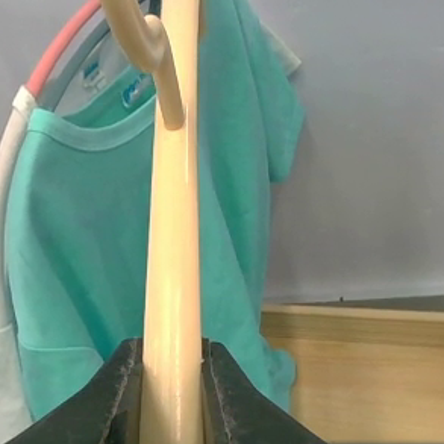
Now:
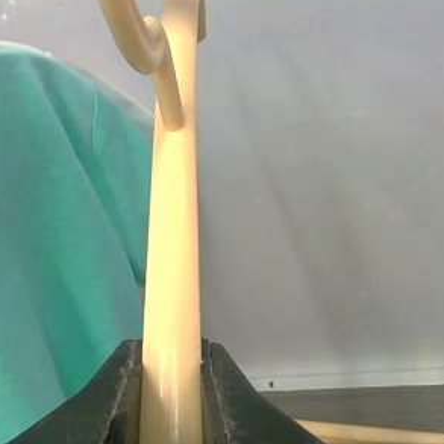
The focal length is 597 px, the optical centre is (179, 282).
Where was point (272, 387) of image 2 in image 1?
[341, 300]
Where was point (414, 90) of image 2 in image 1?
out of view
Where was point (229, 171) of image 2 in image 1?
[334, 96]
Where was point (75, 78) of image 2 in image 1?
[246, 2]
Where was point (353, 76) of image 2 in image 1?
[441, 17]
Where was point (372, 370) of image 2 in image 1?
[428, 284]
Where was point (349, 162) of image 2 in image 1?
[430, 89]
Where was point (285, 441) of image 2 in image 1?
on the gripper
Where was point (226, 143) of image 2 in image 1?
[335, 71]
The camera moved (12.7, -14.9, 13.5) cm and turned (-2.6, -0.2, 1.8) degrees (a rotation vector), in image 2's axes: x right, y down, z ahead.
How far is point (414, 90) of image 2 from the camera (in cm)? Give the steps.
Same point in image 1: out of view, so can't triangulate
Depth ≈ 45.2 cm
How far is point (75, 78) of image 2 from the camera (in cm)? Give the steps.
Same point in image 1: (246, 2)
Lens distortion: small
Corrected for the turn = (246, 2) rotated by (2.6, 0.2, -1.8) degrees = (240, -34)
Shift in x = 240 - 75 = 165 px
Pixels from centre = 240 - 179 = 61 px
Depth = (focal length · move right - pixels from centre · move ahead) / shift = (597 · 12.7 - 61 · 13.5) / 165 = (7581.9 - 823.5) / 165 = 6758.4 / 165 = 41.0 cm
